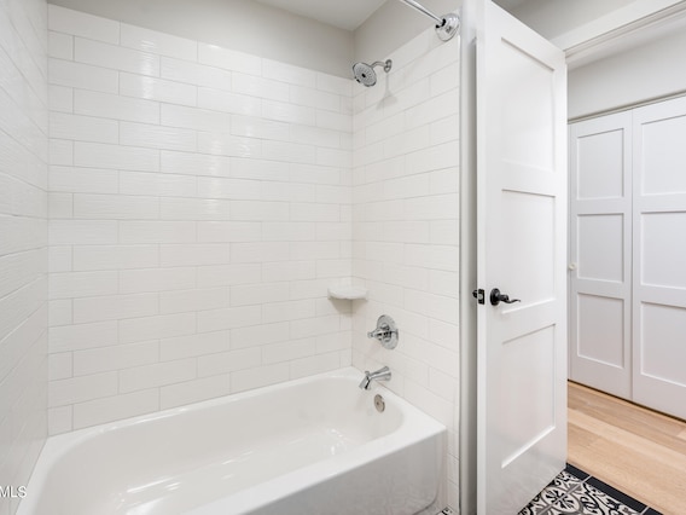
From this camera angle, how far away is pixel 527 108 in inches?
60.4

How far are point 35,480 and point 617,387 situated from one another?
3.49m

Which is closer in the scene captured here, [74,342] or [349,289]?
[74,342]

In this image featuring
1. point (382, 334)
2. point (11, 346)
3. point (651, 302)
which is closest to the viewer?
point (11, 346)

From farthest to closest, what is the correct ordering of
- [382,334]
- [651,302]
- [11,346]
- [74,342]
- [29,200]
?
[651,302]
[382,334]
[74,342]
[29,200]
[11,346]

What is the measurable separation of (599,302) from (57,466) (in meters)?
3.48

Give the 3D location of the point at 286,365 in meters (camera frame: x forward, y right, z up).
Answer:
(1.98, -0.33, -0.63)

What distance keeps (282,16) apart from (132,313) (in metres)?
1.77

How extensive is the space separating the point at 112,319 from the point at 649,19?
8.28ft

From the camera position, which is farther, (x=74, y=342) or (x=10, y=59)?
(x=74, y=342)

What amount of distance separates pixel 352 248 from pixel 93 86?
60.3 inches

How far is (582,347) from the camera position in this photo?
288 cm

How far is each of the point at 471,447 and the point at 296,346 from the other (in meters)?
1.01

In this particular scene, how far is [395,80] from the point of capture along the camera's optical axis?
71.6 inches

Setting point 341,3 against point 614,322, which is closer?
point 341,3

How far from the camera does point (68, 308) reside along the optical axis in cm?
142

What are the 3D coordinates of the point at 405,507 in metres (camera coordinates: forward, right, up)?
(1.43, 0.25, -1.03)

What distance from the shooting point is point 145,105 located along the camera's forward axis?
1.55 metres

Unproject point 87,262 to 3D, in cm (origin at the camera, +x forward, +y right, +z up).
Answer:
(145, -112, -2)

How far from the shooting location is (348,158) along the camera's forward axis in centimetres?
216

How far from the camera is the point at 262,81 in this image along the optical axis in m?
1.84

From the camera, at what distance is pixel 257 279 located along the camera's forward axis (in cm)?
187

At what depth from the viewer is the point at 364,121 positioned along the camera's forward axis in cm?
207
